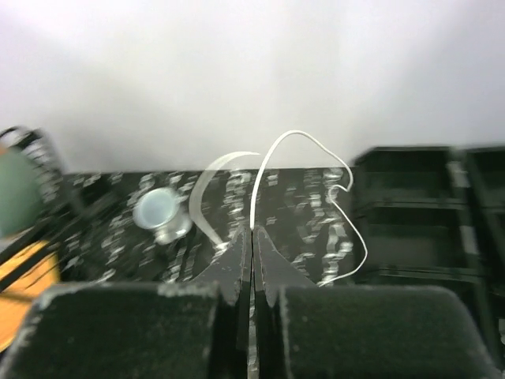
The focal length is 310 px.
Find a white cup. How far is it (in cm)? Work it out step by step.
Position in the image: (160, 213)
Opposite edges: (147, 192), (173, 240)
Size in pixels = √((173 − 147)² + (240 − 192)²) = 55 px
Physical size ≈ 11.1 cm
Distance from the camera = focal length × physical size ÷ size in pixels = 310 × 11.1 ÷ 55 = 62.6 cm
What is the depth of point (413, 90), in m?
0.479
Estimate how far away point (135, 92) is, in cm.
53.9
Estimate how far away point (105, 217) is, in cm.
74.4
